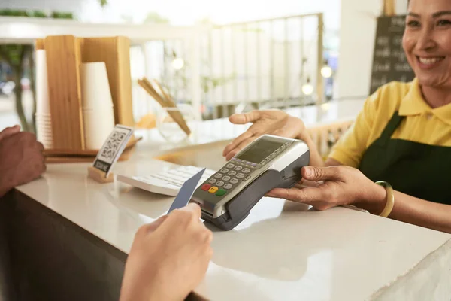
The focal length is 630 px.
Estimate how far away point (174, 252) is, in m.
0.742
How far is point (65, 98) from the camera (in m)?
1.327
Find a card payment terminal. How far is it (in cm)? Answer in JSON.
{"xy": [250, 178], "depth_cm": 88.3}
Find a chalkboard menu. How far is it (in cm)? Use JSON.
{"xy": [389, 53], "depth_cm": 283.0}
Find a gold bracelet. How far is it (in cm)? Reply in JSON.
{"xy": [388, 199], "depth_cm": 101.8}
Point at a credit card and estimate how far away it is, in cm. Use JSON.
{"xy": [186, 191], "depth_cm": 83.0}
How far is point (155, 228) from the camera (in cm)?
77.0
